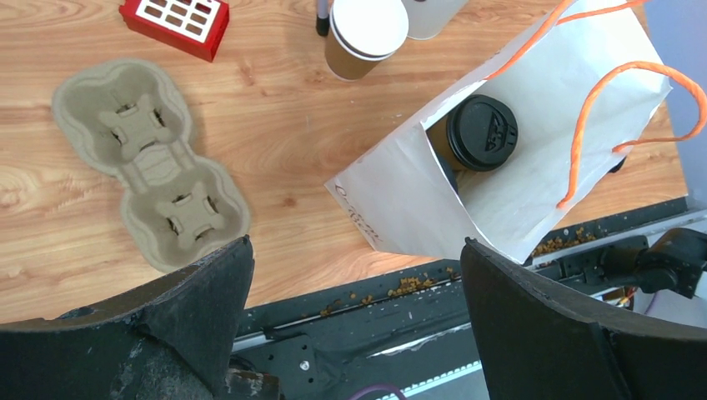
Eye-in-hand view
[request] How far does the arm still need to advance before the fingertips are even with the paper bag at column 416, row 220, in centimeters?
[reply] 9.6 cm
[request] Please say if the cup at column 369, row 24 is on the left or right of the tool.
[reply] right
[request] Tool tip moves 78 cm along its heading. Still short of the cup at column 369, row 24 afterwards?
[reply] nope
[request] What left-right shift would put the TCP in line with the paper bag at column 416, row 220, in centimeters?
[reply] right by 4.7 cm
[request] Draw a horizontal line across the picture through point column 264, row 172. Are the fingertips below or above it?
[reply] below
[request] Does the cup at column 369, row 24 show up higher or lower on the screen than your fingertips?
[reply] higher
